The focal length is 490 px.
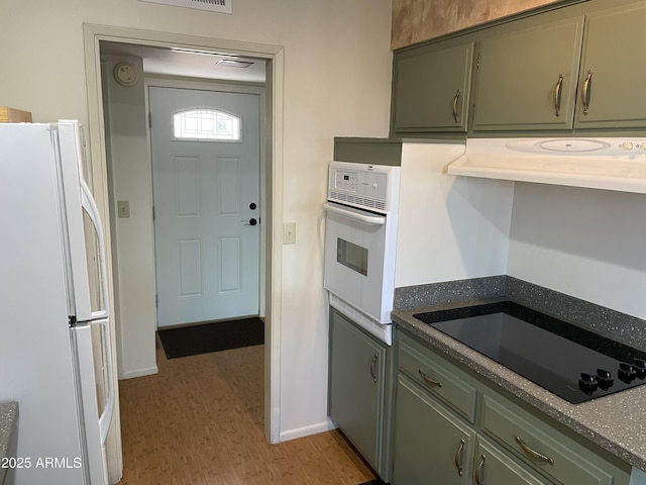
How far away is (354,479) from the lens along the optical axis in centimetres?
249

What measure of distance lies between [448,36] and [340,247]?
43.1 inches

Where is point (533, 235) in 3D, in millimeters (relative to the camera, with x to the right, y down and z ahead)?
(974, -30, 2275)

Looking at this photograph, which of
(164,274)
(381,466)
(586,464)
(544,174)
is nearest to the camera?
(586,464)

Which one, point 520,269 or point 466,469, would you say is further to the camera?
point 520,269

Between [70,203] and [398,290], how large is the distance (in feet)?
4.51

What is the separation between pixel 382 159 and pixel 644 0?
105 centimetres

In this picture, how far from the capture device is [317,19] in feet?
7.93

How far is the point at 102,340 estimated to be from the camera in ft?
5.55

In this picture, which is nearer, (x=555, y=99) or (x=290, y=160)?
(x=555, y=99)

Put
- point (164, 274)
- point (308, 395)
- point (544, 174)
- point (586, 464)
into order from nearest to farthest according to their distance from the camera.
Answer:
1. point (586, 464)
2. point (544, 174)
3. point (308, 395)
4. point (164, 274)

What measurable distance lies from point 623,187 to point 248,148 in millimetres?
3338

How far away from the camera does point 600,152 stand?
1.58 m

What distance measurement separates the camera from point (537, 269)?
2275mm

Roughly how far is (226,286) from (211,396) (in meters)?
1.38

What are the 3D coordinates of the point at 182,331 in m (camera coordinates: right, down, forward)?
(-1.23, 0.78, 4.29)

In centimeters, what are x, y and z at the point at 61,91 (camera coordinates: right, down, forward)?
(-108, -62, 202)

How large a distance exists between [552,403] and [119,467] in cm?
204

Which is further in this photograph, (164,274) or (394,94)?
(164,274)

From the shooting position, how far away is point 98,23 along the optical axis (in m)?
2.03

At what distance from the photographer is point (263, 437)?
9.24ft

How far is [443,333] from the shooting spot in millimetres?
1925

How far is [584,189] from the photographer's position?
6.58 feet
